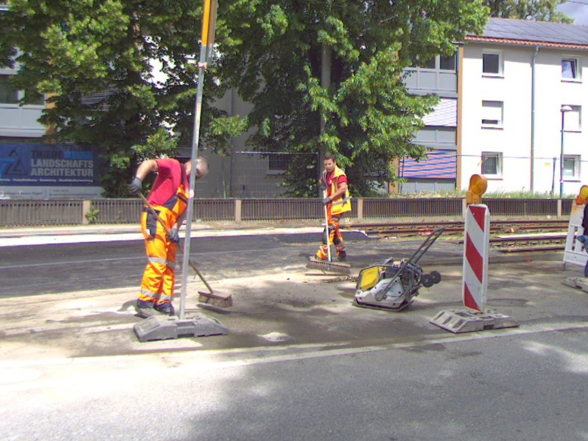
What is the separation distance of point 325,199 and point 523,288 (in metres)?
3.17

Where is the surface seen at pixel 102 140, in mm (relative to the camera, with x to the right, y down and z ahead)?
(-5650, -2291, 17298)

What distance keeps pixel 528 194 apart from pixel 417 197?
4.54 meters

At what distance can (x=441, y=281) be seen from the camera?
781 cm

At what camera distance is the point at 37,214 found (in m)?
13.5

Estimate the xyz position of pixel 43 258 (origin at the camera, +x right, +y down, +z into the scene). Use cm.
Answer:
(-369, 52, 877)

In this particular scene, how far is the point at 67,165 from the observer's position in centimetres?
1805

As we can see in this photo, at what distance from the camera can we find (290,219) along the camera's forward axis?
1659cm

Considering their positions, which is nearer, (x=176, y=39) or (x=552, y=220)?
(x=176, y=39)

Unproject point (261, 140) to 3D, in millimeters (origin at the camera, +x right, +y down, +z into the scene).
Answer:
(-1319, -3169, 23745)

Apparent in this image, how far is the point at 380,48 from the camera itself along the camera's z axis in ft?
60.1

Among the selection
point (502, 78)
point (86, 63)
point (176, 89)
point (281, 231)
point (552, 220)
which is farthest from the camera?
point (502, 78)

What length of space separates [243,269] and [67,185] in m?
11.7

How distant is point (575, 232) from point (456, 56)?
74.9ft

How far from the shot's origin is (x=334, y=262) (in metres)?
8.45

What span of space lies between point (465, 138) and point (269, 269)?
79.3 feet

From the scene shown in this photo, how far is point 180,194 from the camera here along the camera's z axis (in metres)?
5.83

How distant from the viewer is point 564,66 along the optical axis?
1348 inches

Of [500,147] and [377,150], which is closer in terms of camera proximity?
[377,150]

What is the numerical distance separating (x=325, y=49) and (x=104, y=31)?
25.1ft

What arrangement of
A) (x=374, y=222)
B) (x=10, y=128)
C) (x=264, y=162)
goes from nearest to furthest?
(x=374, y=222)
(x=10, y=128)
(x=264, y=162)

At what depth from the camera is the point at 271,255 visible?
953 centimetres

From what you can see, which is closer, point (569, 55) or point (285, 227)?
point (285, 227)
